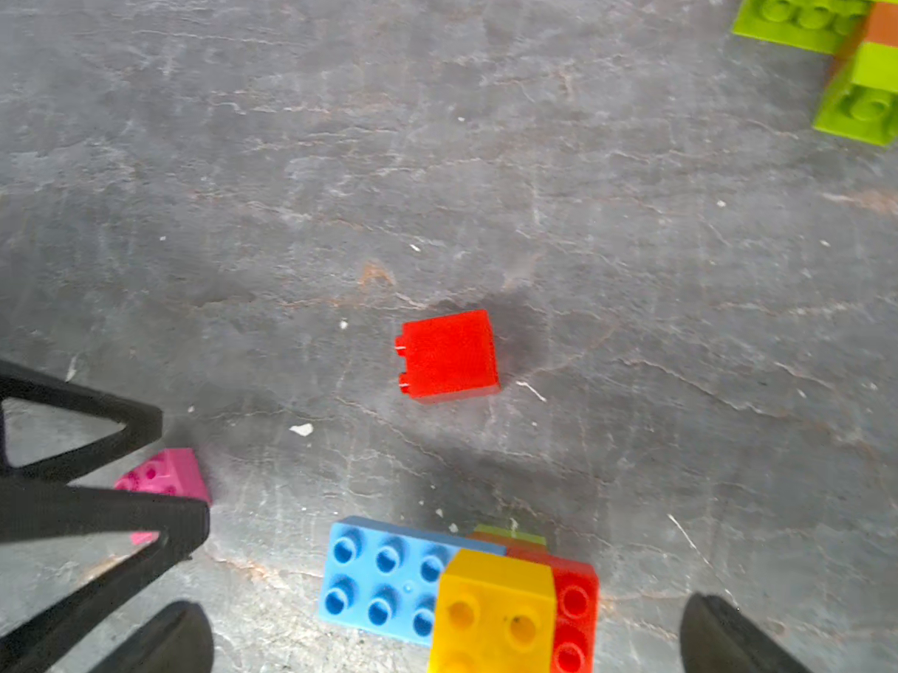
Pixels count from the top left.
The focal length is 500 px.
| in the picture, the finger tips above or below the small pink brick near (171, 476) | Below |
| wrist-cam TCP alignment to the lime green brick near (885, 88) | 0.180 m right, 0.083 m up |
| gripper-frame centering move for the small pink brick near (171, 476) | 0.133 m left, 0.073 m down |
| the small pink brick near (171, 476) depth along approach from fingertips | 0.123 m |
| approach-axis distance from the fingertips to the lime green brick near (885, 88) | 0.165 m |
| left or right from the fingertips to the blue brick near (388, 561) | Left |
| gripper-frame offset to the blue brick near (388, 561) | 0.021 m left, 0.057 m down, 0.062 m forward |
